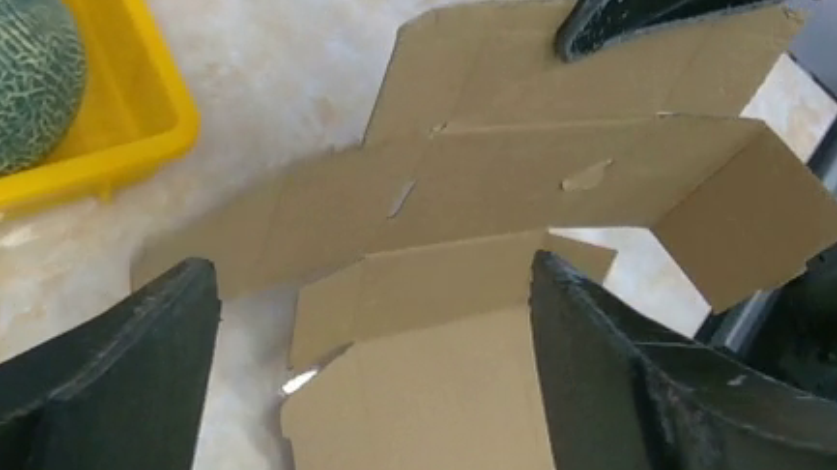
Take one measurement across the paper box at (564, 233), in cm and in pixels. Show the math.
Actual span ≈ 30.2 cm
Edges: (296, 468), (791, 36)
Span in pixels = √((791 - 296)² + (468 - 36)²) = 657 px
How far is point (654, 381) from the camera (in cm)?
8.4
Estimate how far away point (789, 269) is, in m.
0.356
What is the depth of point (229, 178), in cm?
44.3
